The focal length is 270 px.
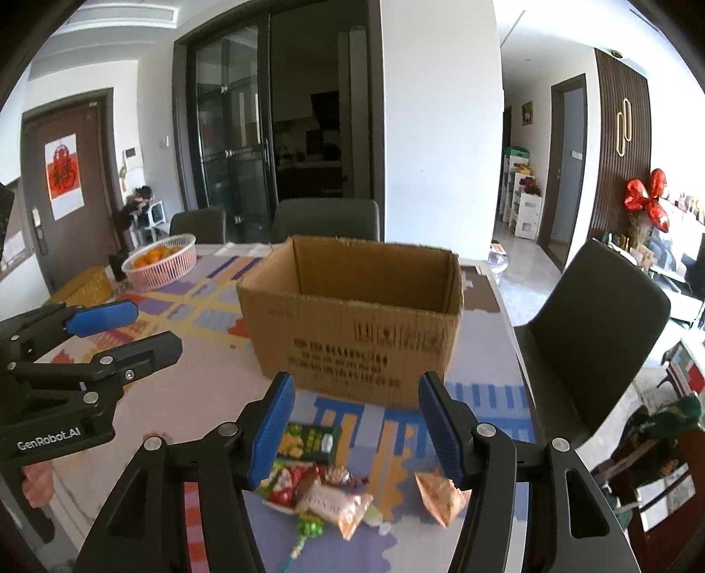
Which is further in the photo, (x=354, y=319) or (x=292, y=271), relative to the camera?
(x=292, y=271)

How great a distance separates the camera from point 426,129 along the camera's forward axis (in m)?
1.108

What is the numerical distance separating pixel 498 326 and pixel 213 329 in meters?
0.513

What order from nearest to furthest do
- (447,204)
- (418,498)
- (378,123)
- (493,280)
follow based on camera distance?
1. (418,498)
2. (493,280)
3. (378,123)
4. (447,204)

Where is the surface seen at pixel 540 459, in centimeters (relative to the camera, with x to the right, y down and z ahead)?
(5.7, 4.8, 5.9)

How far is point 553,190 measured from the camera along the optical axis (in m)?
2.461

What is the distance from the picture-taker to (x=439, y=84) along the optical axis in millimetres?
954

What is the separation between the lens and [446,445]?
0.252 feet

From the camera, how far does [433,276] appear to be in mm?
352

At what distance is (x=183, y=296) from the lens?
1.824 ft

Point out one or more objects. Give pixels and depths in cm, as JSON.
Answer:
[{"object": "orange packet", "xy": [441, 496], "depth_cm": 18.9}]

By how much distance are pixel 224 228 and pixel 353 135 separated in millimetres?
996

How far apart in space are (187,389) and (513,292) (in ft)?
7.203

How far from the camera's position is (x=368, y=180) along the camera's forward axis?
1447 mm

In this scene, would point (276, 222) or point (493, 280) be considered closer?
point (493, 280)

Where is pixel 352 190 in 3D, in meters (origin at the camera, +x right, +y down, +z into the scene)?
(-0.024, -0.718, 1.615)

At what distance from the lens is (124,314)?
13.8 cm

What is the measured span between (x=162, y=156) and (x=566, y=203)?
4.131 metres
